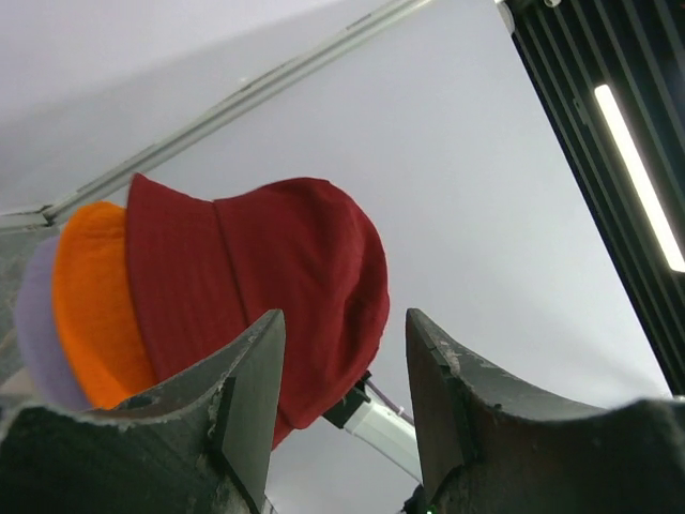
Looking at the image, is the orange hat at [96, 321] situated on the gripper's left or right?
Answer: left
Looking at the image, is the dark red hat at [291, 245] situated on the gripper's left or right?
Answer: left
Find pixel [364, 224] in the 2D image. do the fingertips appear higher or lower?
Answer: lower
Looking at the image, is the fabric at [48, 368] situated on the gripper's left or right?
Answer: left
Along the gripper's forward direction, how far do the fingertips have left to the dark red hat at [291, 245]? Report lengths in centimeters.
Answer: 9 centimeters
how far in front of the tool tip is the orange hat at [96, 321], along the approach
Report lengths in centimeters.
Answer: 3 centimeters
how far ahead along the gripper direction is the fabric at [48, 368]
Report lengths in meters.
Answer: 0.01 meters
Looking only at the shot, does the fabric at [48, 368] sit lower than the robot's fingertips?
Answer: yes
